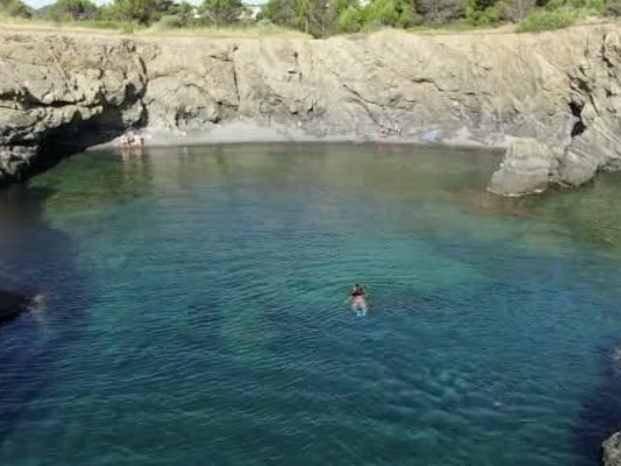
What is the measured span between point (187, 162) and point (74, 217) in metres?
20.5

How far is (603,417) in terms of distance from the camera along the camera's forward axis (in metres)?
23.1

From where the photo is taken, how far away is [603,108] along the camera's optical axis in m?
63.1

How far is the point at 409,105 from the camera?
7893cm

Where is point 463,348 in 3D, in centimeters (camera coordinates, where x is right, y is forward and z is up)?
(640, 2824, -481)

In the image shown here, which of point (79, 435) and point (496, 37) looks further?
point (496, 37)

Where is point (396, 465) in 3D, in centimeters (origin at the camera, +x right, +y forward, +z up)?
(263, 2058, -706)

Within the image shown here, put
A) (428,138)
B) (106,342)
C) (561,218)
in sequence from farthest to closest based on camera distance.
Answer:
1. (428,138)
2. (561,218)
3. (106,342)

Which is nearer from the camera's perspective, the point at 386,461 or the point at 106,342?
the point at 386,461

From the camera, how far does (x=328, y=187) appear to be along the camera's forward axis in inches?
2246

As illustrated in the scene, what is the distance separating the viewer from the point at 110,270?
3748cm

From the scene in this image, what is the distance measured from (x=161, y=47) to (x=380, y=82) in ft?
83.6

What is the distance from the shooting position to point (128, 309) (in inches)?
1262

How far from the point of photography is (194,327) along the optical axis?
3010 centimetres

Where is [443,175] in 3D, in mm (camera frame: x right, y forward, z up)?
(12031, 61265, 5244)

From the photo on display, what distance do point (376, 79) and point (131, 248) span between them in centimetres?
4595

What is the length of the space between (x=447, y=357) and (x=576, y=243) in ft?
63.2

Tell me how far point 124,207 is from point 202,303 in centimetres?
2067

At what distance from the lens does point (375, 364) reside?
26.8 metres

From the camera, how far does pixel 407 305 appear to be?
32.5 metres

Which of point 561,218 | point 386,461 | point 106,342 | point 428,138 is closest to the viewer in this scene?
point 386,461

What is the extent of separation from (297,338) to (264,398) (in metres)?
5.05

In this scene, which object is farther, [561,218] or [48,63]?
[48,63]
